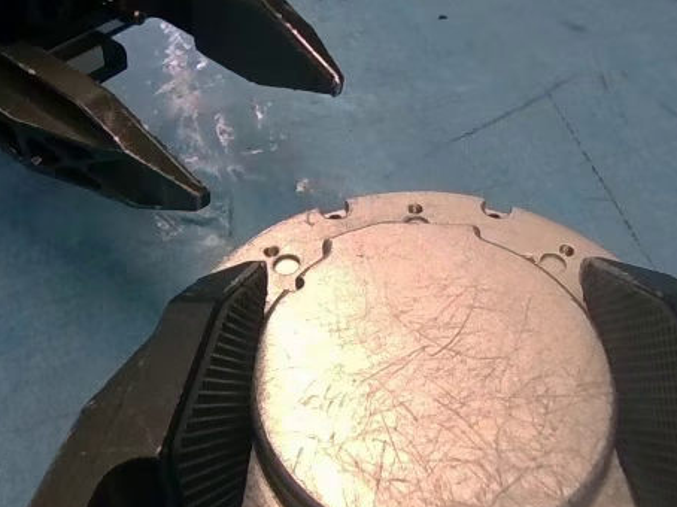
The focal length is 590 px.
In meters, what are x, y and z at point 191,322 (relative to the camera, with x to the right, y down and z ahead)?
(-0.020, 0.009, 0.083)

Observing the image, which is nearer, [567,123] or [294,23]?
[294,23]

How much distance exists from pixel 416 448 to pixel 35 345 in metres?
0.107

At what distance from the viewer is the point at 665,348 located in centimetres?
7.8

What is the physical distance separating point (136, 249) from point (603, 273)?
12.3cm

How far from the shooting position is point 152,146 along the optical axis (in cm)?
10.5

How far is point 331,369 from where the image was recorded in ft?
0.298

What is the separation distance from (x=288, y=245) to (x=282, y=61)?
0.057 meters

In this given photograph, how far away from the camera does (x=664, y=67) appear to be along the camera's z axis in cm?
22.8

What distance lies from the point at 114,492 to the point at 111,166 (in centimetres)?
6.4

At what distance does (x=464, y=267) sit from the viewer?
0.103m

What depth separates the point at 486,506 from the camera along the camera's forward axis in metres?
0.076

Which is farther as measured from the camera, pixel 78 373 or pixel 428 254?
pixel 78 373

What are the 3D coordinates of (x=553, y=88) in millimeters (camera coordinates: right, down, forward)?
(82, -63, 220)

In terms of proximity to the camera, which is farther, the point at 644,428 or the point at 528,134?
the point at 528,134

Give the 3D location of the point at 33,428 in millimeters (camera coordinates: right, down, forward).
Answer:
(-66, 38, 133)

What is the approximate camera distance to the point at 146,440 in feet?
0.213

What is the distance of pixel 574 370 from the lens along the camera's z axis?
0.289 ft

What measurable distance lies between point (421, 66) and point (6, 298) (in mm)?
165

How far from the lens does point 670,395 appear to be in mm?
76

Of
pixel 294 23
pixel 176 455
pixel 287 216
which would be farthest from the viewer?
pixel 287 216

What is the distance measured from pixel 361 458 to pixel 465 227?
4.9cm

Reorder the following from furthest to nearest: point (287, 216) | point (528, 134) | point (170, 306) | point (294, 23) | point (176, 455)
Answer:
point (528, 134)
point (287, 216)
point (294, 23)
point (170, 306)
point (176, 455)
